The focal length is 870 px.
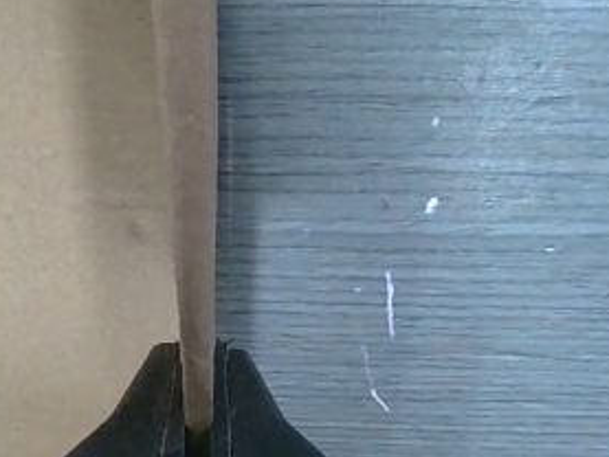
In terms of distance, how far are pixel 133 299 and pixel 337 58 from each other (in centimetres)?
6.5

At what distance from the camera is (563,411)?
0.20 meters

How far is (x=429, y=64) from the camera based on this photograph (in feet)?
0.52

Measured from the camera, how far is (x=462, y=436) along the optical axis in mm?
204

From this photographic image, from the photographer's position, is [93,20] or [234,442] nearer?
[234,442]

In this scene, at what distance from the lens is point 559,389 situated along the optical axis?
0.20 metres

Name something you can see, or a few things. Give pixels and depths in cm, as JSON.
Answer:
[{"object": "paper box wall", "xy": [170, 7], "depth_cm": 13.7}]

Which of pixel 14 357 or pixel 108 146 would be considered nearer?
pixel 108 146

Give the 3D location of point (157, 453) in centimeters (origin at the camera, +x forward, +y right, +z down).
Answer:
(9.3, -1.6, 2.5)

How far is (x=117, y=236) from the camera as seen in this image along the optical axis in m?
0.17

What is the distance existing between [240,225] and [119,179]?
0.087 feet

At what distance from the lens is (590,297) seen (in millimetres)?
185

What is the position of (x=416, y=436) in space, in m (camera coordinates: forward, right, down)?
(0.204, 0.026, 0.049)

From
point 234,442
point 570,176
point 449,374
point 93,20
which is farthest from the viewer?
point 449,374

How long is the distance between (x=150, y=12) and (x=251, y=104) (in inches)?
1.05

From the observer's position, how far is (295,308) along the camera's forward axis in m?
0.18

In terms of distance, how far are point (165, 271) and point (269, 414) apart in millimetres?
72

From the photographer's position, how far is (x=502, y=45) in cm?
15.7
